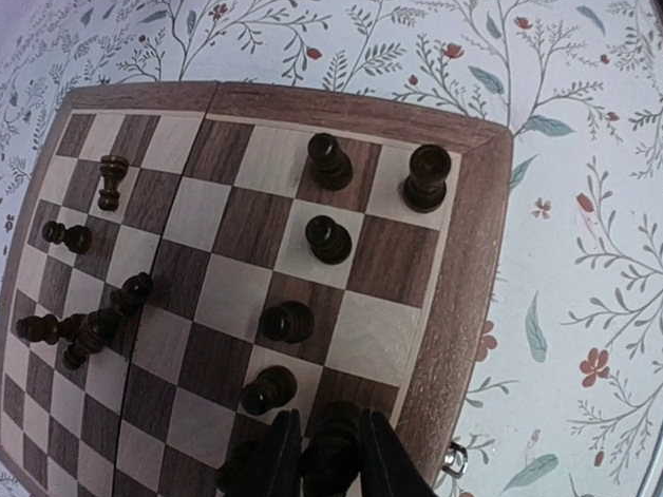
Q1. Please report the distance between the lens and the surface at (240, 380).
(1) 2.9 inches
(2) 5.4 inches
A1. 2

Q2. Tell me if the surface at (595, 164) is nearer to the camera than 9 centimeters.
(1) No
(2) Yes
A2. 1

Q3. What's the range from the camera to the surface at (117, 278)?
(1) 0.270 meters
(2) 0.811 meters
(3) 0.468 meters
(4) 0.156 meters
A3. 4

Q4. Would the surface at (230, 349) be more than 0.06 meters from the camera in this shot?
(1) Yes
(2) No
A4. 1

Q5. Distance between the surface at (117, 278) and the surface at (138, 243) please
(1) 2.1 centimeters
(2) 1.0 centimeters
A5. 1

